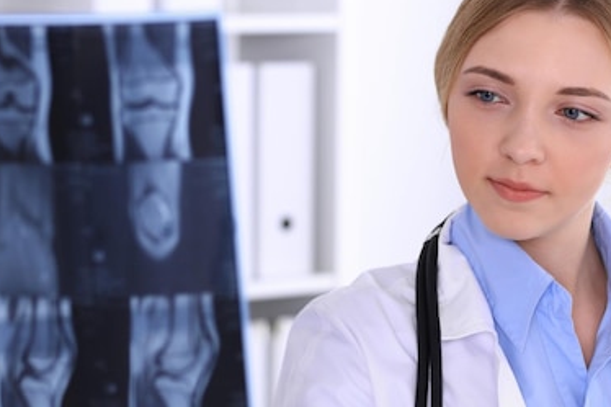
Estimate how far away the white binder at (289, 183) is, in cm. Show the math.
Endpoints: (285, 61), (285, 279)
Actual size ≈ 32.2 cm
Apparent size = 279 - 61 = 218 px
Focal length ≈ 1480 px
Depth = focal length · actual size / apparent size = 1480 · 32.2 / 218 = 218.6 cm
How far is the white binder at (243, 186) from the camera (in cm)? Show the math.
Endpoints: (248, 61), (246, 282)
Actual size ≈ 31.8 cm
Apparent size = √((248 - 246)² + (282 - 61)²) = 221 px
Depth = focal length · actual size / apparent size = 1480 · 31.8 / 221 = 213.0 cm
